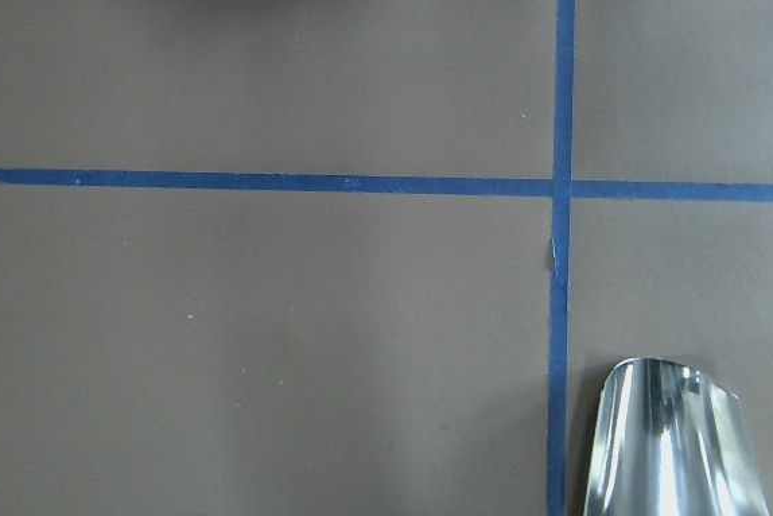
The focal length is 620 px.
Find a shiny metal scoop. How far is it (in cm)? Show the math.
Position in the image: (672, 447)
Edges: (594, 437), (748, 437)
Size in pixels = 748 - 594 = 154 px
Real size ≈ 8.2 cm
Depth = focal length × real size / size in pixels = 620 × 8.2 / 154 = 33.0 cm
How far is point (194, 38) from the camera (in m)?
0.377
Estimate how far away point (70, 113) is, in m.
0.382
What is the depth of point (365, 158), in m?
0.366
